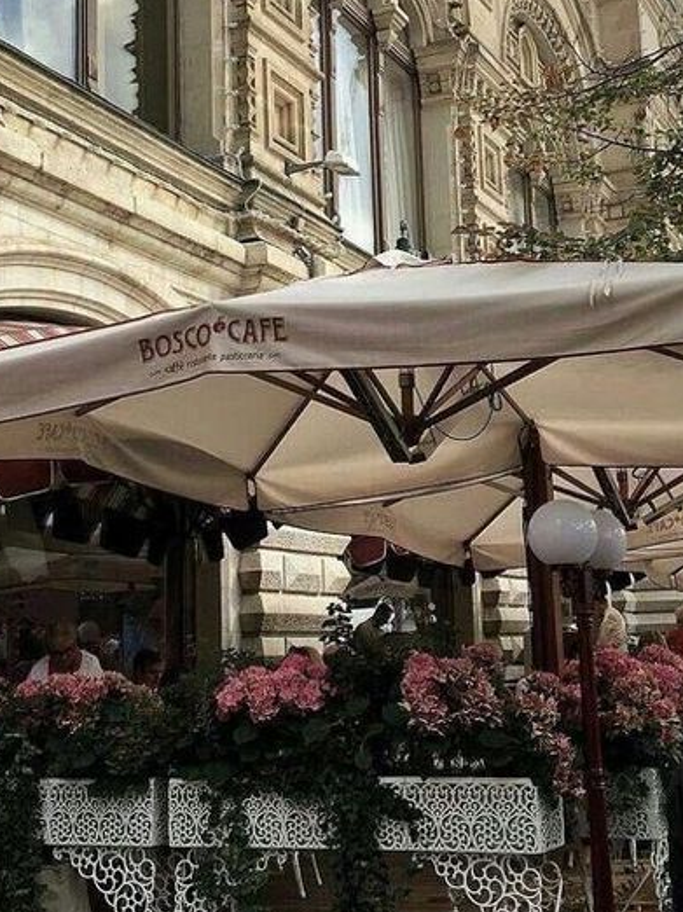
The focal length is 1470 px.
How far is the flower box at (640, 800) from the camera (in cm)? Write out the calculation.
Opposite edges: (638, 770), (638, 842)
Actual size ≈ 29.2 cm
Size in the image = 842 - 770 = 72 px
Distance = focal length * actual size / size in the image = 1470 * 29.2 / 72 = 596.2 cm
